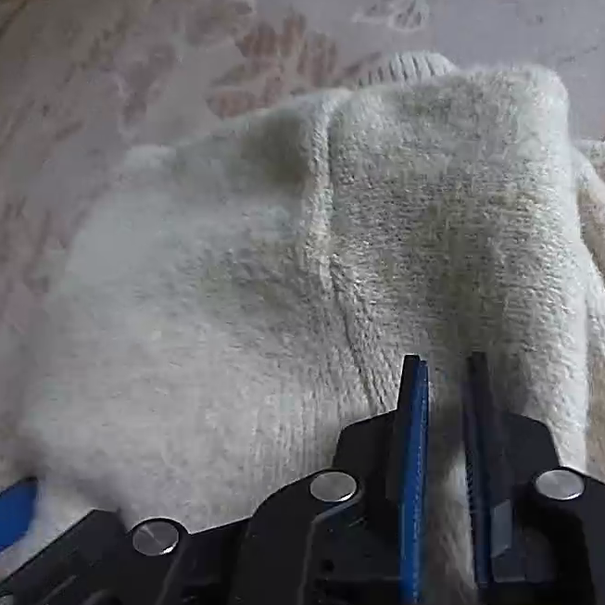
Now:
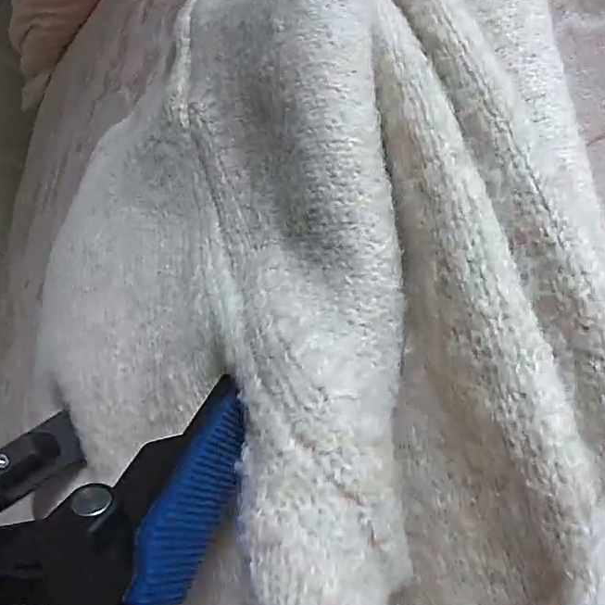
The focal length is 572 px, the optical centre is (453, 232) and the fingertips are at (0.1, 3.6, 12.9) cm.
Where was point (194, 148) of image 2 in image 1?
[337, 320]
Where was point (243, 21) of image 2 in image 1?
[425, 191]
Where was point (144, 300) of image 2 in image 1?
[236, 456]
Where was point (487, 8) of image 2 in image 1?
out of view
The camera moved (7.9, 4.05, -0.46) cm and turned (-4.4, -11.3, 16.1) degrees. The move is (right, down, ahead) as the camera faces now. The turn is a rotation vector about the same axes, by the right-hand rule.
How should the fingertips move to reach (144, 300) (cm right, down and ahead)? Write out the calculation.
Match in image 1: (236, 456)
Lens distortion: too large to triangulate
Estimated depth ≈ 14.7 cm
Right of the camera ≈ -8.9 cm
Down from the camera ≈ 2.0 cm
From the fingertips = (right, down, depth) - fingertips = (-8.9, 2.0, 14.7) - (0.1, 3.6, 12.9) = (-9.0, -1.6, 1.8) cm
Is that point where the fingertips would close? no
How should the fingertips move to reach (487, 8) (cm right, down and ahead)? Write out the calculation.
Match in image 1: out of view, so can't triangulate
Estimated depth ≈ 14.7 cm
Right of the camera ≈ 0.9 cm
Down from the camera ≈ -6.1 cm
From the fingertips = (right, down, depth) - fingertips = (0.9, -6.1, 14.7) - (0.1, 3.6, 12.9) = (0.8, -9.7, 1.8) cm
Is that point where the fingertips would close? no
